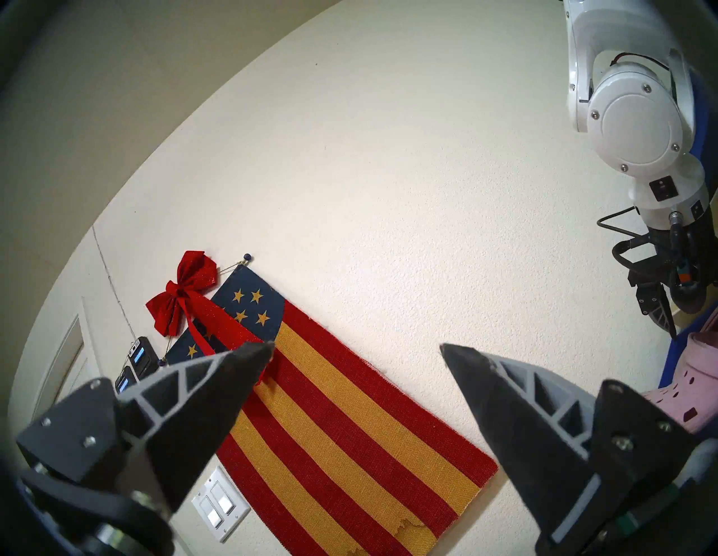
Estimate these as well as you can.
### From the camera, how far is pixel [218, 472]? Measure in centimetres. Reply in plain English.
Estimated at 49.0 centimetres.

### Give the depth of pixel [373, 294] relative to the camera. Measure in centimetres. Reply in plain English.
The depth is 57.1 centimetres.

### Range to the striped flag @ [351, 419]? Measure in centimetres. Reply in plain English.
The striped flag @ [351, 419] sits about 46.4 centimetres away.

### what depth is pixel [388, 384] at
Measure in centimetres. Reply in plain English.
Around 46.9 centimetres.

### Which has more distance from the camera: pixel [314, 71] or pixel [310, 122]? Reply in plain English.
pixel [314, 71]

### please estimate depth for pixel [222, 213]
Measure in centimetres. Reply in plain English.
It's roughly 88.9 centimetres from the lens.

### Distance of pixel [159, 279] from the lens? Measure in centimetres. Reply in plain English.
Approximately 84.9 centimetres.

### Find the real distance, not the image one, between the striped flag @ [351, 419] and pixel [218, 472]. Measure in centimetres. Reply in plain English.
I'd say 31.1 centimetres.

